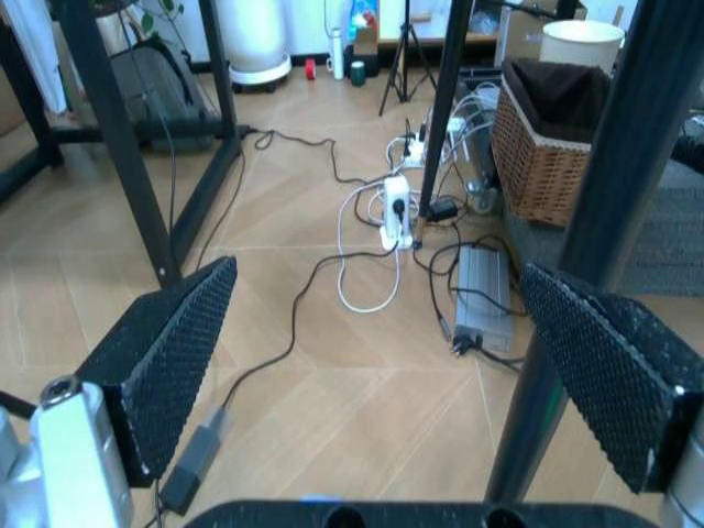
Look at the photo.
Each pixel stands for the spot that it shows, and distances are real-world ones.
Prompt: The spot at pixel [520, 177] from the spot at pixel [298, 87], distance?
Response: 1.57 metres

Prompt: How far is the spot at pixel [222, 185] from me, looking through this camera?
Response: 1.47 metres

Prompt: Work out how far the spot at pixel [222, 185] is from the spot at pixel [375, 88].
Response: 1.05 metres

